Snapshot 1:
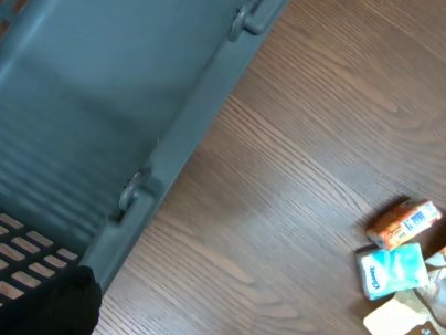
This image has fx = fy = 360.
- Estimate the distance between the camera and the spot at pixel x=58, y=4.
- approximately 0.434 m
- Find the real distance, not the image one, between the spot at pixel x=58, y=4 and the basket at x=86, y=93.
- approximately 0.106 m
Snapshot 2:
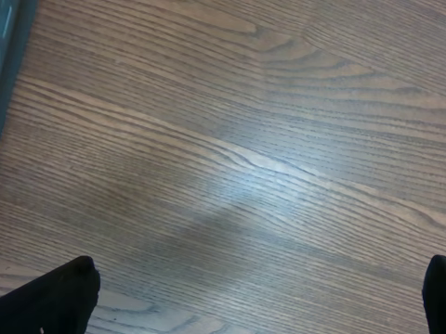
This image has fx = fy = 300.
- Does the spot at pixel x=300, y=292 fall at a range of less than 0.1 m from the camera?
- no
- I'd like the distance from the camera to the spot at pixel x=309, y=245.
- approximately 0.287 m
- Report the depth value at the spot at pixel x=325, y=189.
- approximately 0.292 m
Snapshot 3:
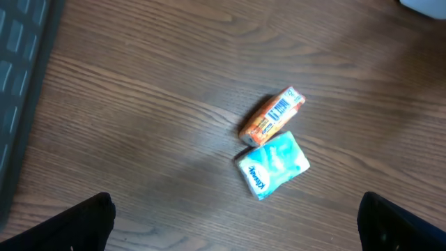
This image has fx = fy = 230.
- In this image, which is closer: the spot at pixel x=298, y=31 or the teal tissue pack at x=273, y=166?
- the teal tissue pack at x=273, y=166
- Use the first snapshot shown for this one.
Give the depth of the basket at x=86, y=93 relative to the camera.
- approximately 0.432 m
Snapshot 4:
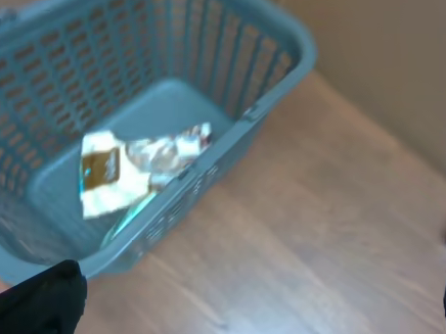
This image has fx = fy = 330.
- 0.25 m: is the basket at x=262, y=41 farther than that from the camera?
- yes
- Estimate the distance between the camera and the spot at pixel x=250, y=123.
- approximately 0.362 m
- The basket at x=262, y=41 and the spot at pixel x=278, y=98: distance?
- approximately 0.151 m
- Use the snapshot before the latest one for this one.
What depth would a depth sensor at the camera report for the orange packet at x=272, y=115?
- approximately 0.245 m
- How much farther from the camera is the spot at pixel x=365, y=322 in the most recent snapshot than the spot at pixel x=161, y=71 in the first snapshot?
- 0.119 m
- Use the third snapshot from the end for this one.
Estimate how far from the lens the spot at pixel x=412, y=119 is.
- approximately 0.303 m
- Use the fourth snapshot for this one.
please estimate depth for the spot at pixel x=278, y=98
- approximately 0.379 m
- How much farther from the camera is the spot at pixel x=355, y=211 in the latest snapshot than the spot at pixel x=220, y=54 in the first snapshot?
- 0.459 m
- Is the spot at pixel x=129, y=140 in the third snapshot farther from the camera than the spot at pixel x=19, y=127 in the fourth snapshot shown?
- no
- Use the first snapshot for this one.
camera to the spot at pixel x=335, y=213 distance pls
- approximately 0.436 m
